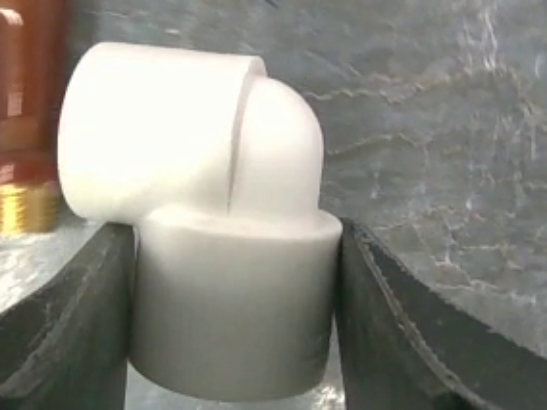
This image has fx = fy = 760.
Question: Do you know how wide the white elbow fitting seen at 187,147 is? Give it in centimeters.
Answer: 4.8 centimeters.

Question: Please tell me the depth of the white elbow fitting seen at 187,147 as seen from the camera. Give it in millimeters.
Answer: 127 millimeters.

